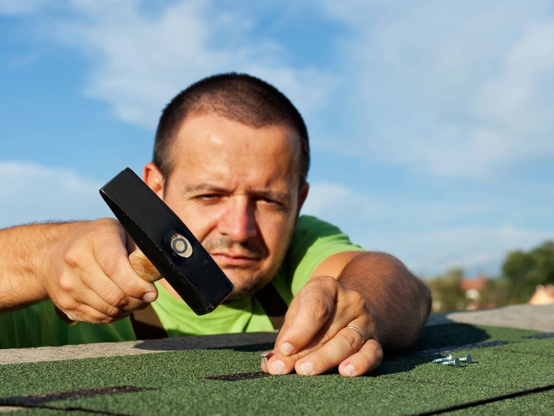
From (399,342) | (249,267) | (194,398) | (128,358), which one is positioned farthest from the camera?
(249,267)

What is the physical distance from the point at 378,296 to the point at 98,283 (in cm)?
121

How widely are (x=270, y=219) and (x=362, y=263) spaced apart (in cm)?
52

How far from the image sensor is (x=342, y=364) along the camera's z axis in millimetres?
2181

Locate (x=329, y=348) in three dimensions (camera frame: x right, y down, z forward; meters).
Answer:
(0.16, 0.43, 2.19)

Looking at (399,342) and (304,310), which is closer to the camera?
(304,310)

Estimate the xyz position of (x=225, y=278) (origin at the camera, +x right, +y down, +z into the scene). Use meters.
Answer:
(-0.16, 0.22, 2.21)

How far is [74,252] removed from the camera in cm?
225

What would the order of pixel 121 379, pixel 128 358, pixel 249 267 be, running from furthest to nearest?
pixel 249 267 → pixel 128 358 → pixel 121 379

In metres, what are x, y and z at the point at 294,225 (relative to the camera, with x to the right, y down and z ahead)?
(0.09, 0.10, 3.86)

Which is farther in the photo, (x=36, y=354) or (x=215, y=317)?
(x=215, y=317)

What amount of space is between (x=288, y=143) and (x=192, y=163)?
1.67ft

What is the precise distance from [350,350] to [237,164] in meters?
1.46

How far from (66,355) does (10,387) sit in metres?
0.79

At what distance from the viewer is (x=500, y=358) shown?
2.76 meters

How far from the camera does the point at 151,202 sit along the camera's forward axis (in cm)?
215

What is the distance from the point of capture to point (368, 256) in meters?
3.49

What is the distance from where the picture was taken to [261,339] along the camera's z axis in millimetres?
3337

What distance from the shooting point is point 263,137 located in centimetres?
357

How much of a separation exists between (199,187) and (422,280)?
1.22m

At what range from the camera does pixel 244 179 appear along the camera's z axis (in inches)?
137

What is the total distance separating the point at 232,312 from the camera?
4.03m

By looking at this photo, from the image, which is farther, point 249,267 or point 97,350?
point 249,267
